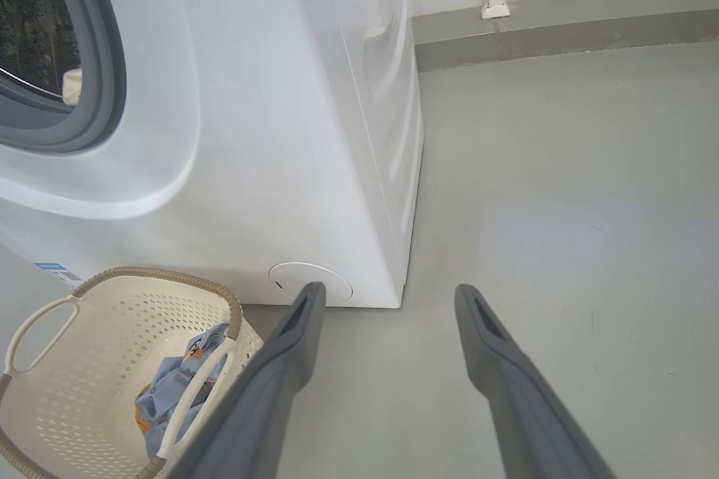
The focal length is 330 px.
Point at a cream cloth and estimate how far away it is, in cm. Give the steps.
Pixel: (71, 87)
Endpoints: (70, 105), (73, 69)
Span in the image = √((73 - 70)² + (105 - 69)²) = 36 px
Physical span ≈ 3.7 cm
Distance = focal length · physical span / span in the image = 330 · 3.7 / 36 = 33.9 cm
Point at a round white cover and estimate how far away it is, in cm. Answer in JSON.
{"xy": [303, 271], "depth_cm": 38.6}
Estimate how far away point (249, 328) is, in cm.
36.2
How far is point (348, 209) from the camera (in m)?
0.292
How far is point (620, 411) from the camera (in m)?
0.326
